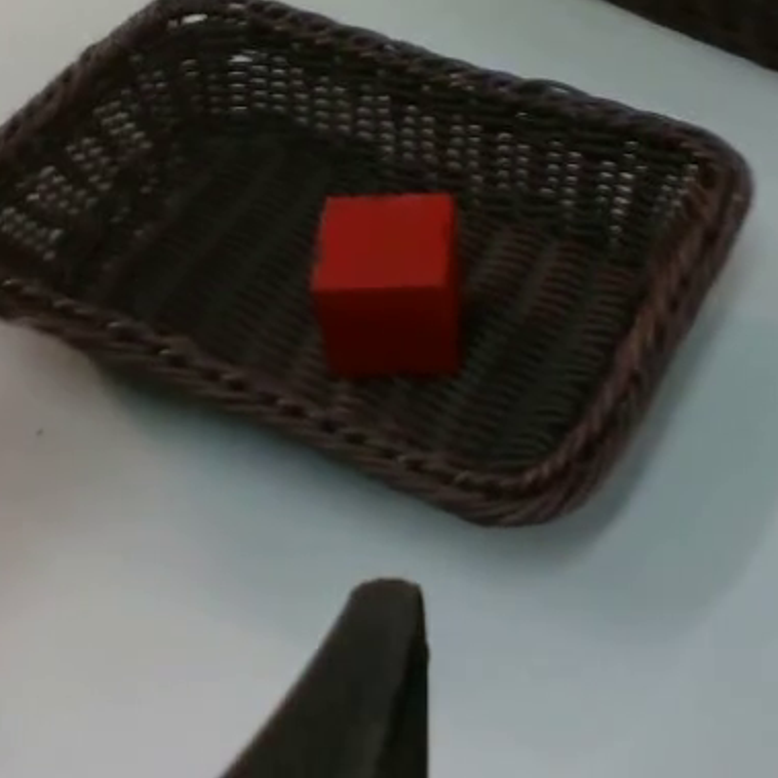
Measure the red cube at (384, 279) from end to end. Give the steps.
Actual size ≈ 6.9 cm
Endpoints: (382, 195), (387, 375)
Size in the image = sqrt((387 - 382)^2 + (375 - 195)^2) = 180 px
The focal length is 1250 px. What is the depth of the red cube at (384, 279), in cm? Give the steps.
Depth = focal length * actual size / size in the image = 1250 * 6.9 / 180 = 47.9 cm
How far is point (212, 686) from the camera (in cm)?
41.3
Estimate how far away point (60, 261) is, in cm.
52.5
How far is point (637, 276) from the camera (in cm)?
51.1
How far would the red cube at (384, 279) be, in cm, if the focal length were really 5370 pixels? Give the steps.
Depth = focal length * actual size / size in the image = 5370 * 6.9 / 180 = 205.8 cm
